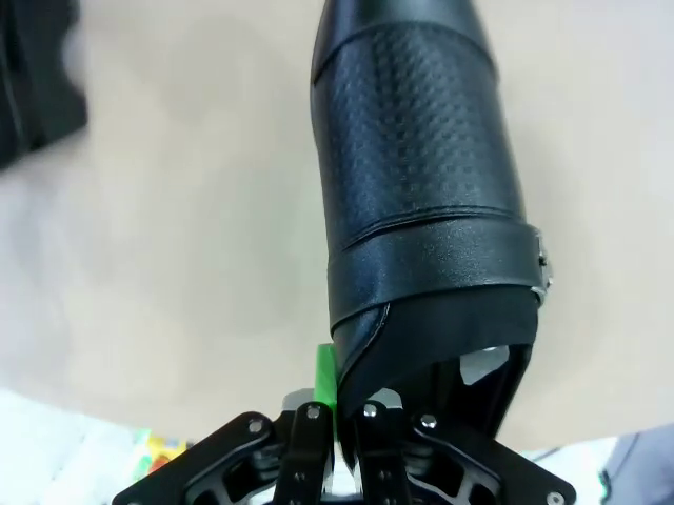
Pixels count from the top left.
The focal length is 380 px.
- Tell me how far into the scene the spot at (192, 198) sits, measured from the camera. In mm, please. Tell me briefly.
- Looking through the camera, the spot at (192, 198) is about 317 millimeters away.
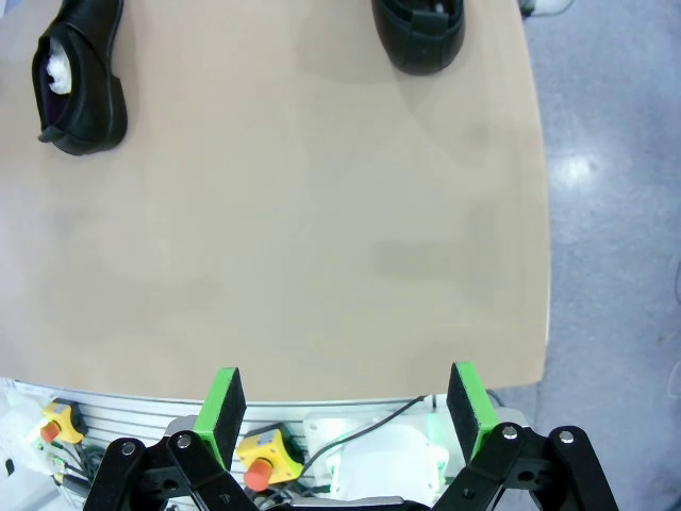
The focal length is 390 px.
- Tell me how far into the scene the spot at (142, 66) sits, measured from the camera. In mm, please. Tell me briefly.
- Looking through the camera, the spot at (142, 66) is about 334 millimeters away.
